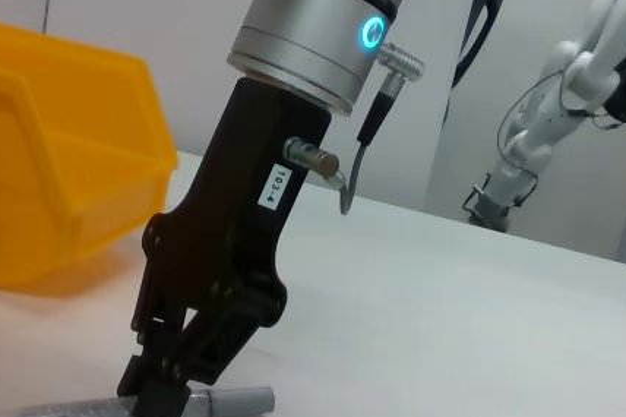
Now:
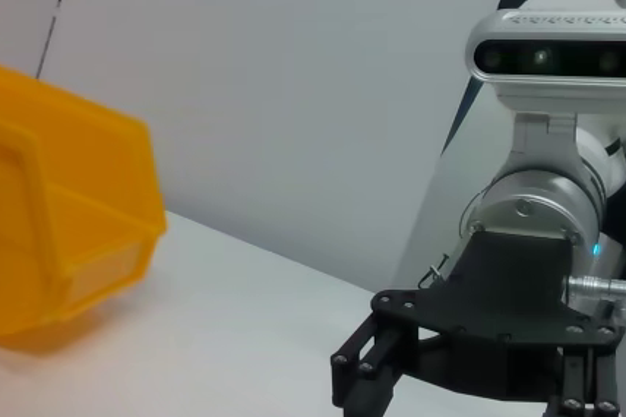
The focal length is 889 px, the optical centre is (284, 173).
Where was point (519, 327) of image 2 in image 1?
moved
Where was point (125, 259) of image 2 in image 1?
[138, 196]
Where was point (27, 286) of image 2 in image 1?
[39, 229]
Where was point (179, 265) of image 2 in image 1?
hidden
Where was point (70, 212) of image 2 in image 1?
[82, 158]
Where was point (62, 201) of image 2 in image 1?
[71, 148]
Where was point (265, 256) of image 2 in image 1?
hidden
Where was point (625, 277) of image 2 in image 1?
out of view
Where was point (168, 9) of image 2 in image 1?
out of view
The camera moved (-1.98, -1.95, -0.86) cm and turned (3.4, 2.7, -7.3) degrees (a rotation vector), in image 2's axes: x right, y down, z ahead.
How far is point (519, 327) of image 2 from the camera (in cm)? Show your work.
Match in image 1: it moved, so can't triangulate
Estimated depth ≈ 36.7 cm
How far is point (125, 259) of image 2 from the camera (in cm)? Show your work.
Match in image 1: (138, 196)
Lens distortion: small
Corrected for the turn = (138, 196) rotated by (-3.4, -2.7, 7.3) degrees = (89, 228)
Parallax in x = 89 - 125 = -36 px
Pixels from centre = 89 - 284 = -195 px
Depth = (focal length × move right - pixels from centre × move ahead) / parallax = (889 × (-1.98) - (-195) × (-0.86)) / (-36) = (-1760.22 - 167.7) / (-36) = -1927.92 / (-36) = 53.6 cm
